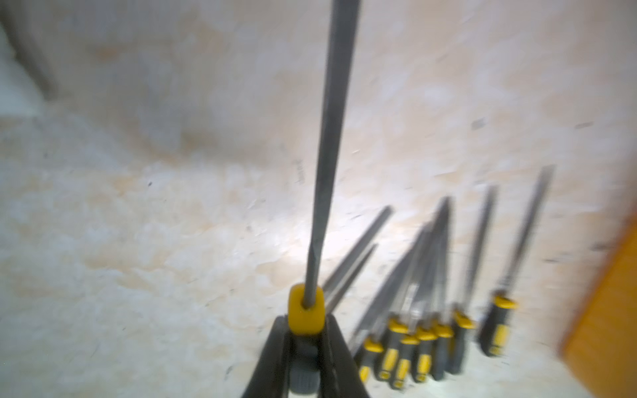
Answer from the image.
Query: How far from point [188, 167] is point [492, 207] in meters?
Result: ~0.238 metres
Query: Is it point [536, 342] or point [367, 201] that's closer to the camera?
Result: point [367, 201]
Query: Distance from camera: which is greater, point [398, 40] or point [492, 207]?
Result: point [492, 207]
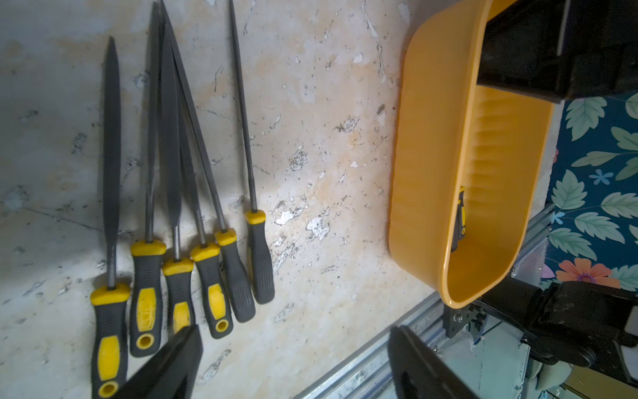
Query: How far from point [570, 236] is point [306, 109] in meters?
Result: ~0.696 metres
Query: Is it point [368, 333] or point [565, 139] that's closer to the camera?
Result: point [368, 333]
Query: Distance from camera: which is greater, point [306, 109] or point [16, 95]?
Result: point [306, 109]
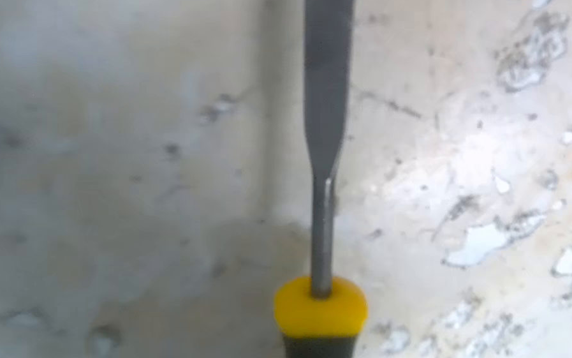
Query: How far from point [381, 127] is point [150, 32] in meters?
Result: ~0.046 metres
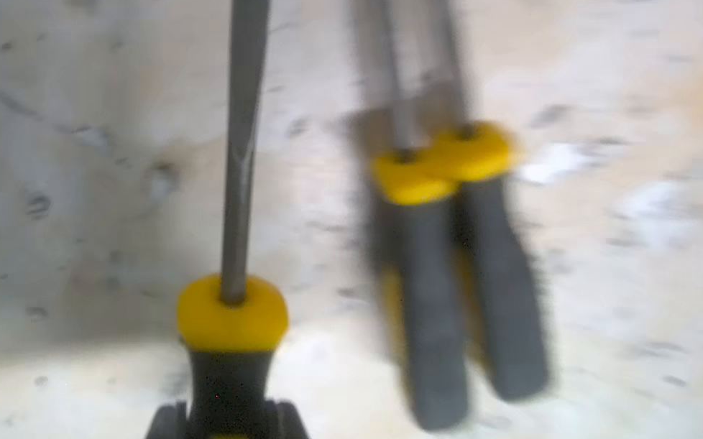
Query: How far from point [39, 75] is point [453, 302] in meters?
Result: ~0.090 metres
